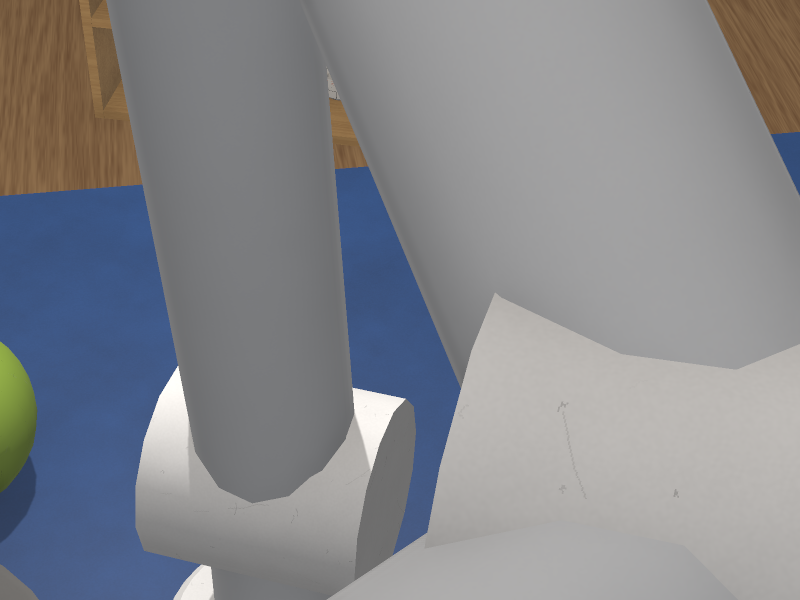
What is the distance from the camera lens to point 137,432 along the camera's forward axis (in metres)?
0.72

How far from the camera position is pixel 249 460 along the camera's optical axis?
1.652 feet

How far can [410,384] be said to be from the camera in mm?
748

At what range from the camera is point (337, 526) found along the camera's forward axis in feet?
1.69

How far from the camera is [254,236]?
0.43 m

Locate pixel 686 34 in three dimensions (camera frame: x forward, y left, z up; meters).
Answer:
(0.214, -0.037, 0.035)

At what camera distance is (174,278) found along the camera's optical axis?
456 millimetres

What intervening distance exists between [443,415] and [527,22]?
20.89 inches

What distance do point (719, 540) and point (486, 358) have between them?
35mm

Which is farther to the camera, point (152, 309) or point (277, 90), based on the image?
point (152, 309)

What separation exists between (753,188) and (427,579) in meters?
0.07

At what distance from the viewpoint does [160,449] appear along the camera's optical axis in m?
0.53

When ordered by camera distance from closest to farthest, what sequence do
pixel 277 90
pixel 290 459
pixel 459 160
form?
pixel 459 160, pixel 277 90, pixel 290 459

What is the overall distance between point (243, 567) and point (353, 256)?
30.5 cm

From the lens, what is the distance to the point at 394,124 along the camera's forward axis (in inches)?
8.65

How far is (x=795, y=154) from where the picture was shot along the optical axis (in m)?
0.89

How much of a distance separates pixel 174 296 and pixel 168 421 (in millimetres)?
78

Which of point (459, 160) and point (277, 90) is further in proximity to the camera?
point (277, 90)

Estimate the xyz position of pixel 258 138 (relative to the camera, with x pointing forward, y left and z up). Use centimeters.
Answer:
(41.2, 3.5, 4.0)

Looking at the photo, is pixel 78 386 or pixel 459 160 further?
pixel 78 386

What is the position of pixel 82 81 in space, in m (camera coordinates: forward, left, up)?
(2.371, 0.458, 0.315)

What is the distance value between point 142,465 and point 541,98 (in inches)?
13.59

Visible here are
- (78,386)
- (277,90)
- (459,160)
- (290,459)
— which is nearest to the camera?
(459,160)
